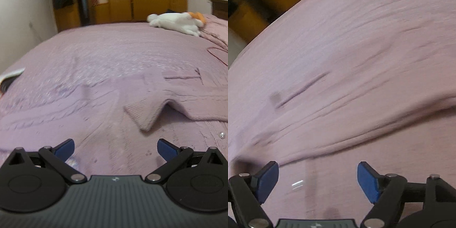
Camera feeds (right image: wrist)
### Order the spot at column 280, row 58 and the cardigan at column 396, row 123 by distance to the camera: which is closest?
The cardigan at column 396, row 123.

### Order the spot at column 433, row 194 and the spot at column 372, row 14 by distance to the camera: which is closest?
The spot at column 433, row 194.

### Order the spot at column 448, row 45 and the spot at column 283, row 40 by distance to the camera: which is closest?
The spot at column 448, row 45.

### Order the spot at column 342, row 79 and the spot at column 229, row 31 by distance to the camera: which is closest?
The spot at column 342, row 79.

